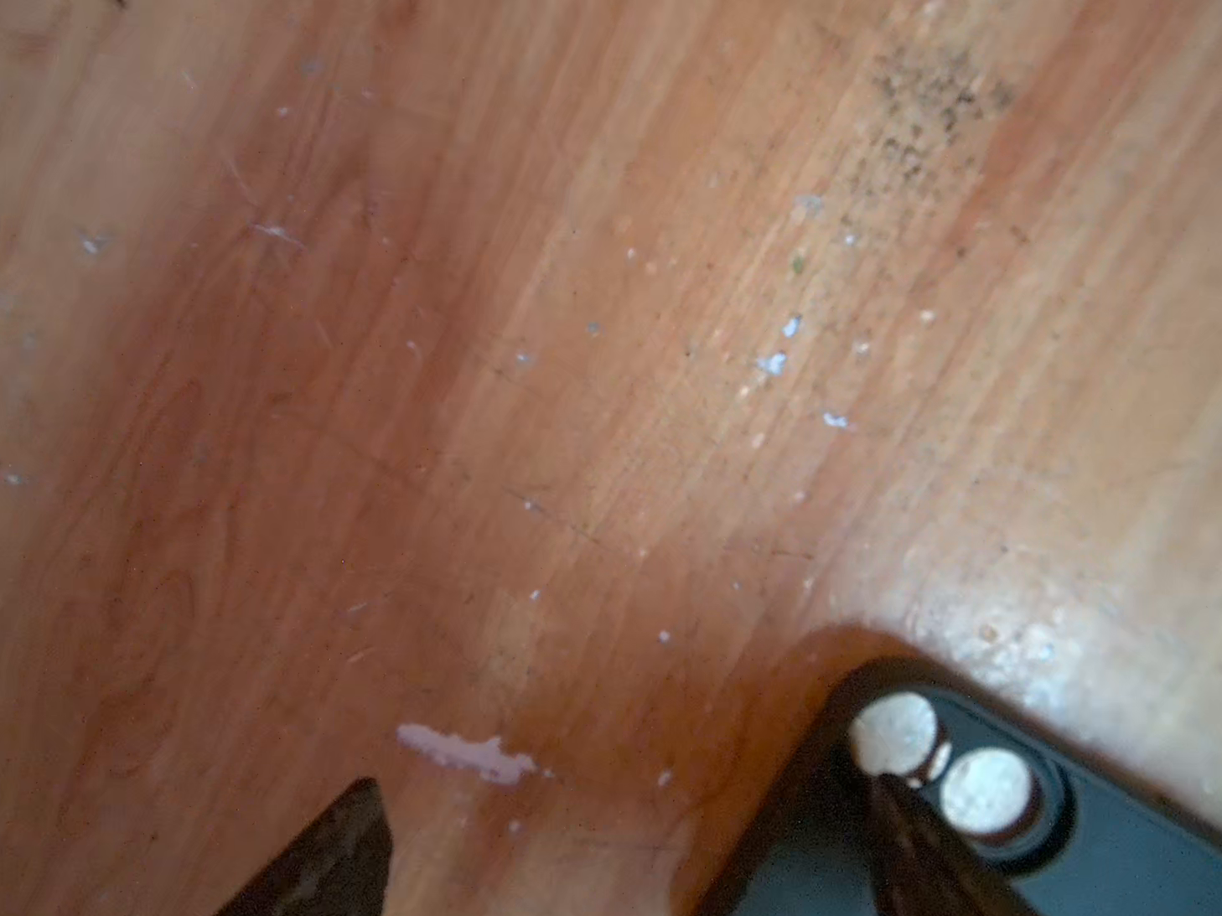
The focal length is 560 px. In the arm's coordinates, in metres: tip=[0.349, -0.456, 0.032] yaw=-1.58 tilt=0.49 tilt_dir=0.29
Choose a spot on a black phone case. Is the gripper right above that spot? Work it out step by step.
Black phone case: at (1171, 906)
Where the gripper would land: (628, 770)
Offset right in the picture ≈ 0.088 m
Offset up in the picture ≈ -0.012 m
Picture right, in the arm's axes = (cos(yaw), sin(yaw)) = (cos(-1.58), sin(-1.58)) = (-0.009, -1.000)
Picture up, in the arm's axes = (-sin(yaw), cos(yaw)) = (1.000, -0.009)
Move = offset right × picture right + offset up × picture up = 0.088 × (-0.009, -1.000) + (-0.012) × (1.000, -0.009) = (-0.013, -0.088) m
New position = tip + move = (0.349, -0.456) + (-0.013, -0.088) = (0.336, -0.544) m
Distance to move = √((-0.013)² + (-0.088)²) = 0.089 m
Lined up (within 0.02 m)? 0.089 ≥ 0.02, so no
